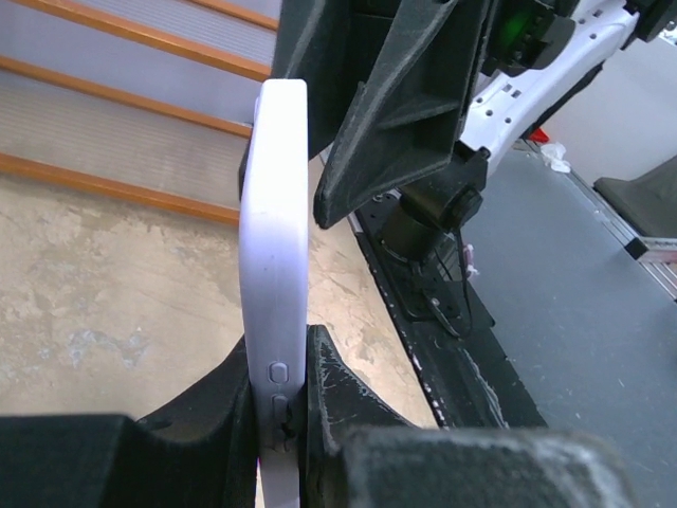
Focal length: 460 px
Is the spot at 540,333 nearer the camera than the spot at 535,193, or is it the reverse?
The spot at 540,333
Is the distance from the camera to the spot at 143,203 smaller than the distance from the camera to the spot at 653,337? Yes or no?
Yes
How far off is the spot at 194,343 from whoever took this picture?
36.3 cm
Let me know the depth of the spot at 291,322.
8.2 cm
